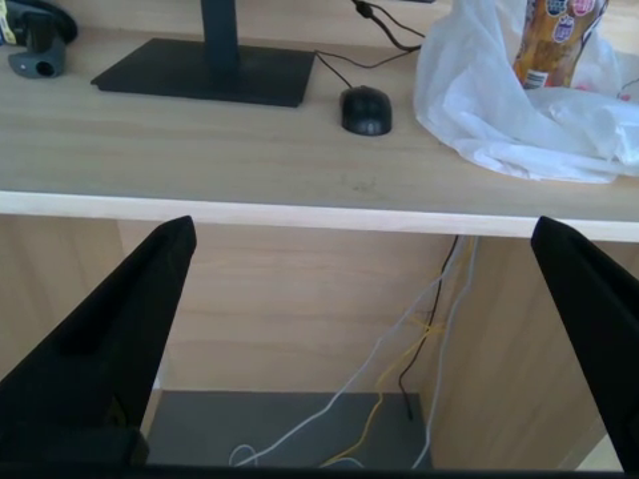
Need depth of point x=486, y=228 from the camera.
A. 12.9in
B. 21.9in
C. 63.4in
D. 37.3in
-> A
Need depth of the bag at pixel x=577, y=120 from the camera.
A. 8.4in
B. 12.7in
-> B
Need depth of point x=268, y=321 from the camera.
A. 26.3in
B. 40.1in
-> B
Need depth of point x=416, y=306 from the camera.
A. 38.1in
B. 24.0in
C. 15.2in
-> A
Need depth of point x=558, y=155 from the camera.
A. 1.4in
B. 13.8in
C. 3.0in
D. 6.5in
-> B
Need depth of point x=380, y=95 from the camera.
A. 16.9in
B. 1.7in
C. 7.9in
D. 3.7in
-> A
